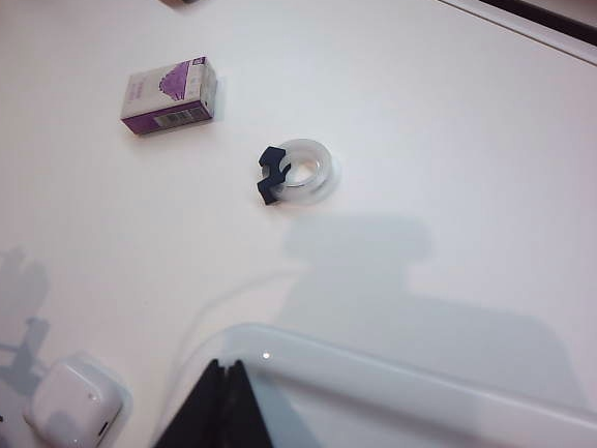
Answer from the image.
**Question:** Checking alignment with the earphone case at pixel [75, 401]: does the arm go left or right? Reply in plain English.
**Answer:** To line up with the earphone case at pixel [75, 401], the gripper must shift left.

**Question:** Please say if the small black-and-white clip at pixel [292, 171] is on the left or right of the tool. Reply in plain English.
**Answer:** The lateral correction needed for the small black-and-white clip at pixel [292, 171] is to the right.

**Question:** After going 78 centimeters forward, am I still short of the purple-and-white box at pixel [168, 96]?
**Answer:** Nope

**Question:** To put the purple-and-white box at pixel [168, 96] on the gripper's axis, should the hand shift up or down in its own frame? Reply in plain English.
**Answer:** To aim directly at the purple-and-white box at pixel [168, 96], the end effector must shift, in its own frame, down.

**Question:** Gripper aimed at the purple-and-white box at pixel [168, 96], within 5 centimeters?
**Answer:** Nope

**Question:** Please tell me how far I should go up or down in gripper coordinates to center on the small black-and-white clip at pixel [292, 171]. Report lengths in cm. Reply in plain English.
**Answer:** The TCP, moving up or down in the gripper frame to center on the small black-and-white clip at pixel [292, 171], needs to go 7.5 centimeters down.

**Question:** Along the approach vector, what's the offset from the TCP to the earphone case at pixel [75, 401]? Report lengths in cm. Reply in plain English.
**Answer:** For the fingertips to be even with the earphone case at pixel [75, 401], the arm must advance 10.5 centimeters.

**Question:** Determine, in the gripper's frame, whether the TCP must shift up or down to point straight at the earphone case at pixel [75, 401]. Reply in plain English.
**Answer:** For pointing at the earphone case at pixel [75, 401], the required vertical shift in the gripper frame is down.

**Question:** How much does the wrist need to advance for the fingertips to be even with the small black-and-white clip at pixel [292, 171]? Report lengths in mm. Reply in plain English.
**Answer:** Along the tool axis, the small black-and-white clip at pixel [292, 171] sits beyond the tool tip by 231 millimeters.

